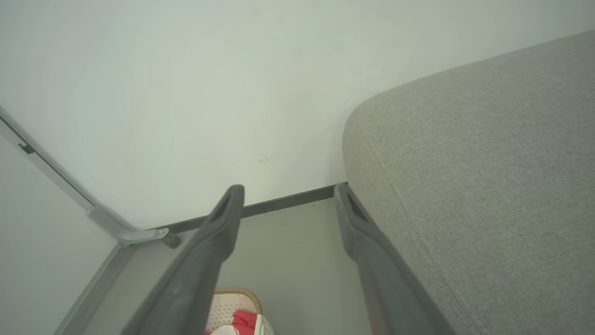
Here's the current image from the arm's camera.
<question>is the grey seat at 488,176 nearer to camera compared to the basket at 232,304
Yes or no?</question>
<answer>yes</answer>
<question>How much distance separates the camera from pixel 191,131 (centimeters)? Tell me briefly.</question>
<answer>Pixel 191,131 has a depth from the camera of 62.1 centimeters.</answer>
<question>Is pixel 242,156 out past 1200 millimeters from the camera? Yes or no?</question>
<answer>no</answer>
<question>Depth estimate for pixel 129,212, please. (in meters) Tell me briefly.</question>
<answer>The camera sees pixel 129,212 at a depth of 0.824 meters.</answer>
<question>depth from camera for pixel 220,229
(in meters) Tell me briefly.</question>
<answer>The distance from the camera to pixel 220,229 is 0.084 meters.</answer>
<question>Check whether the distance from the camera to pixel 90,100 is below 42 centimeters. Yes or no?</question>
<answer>no</answer>
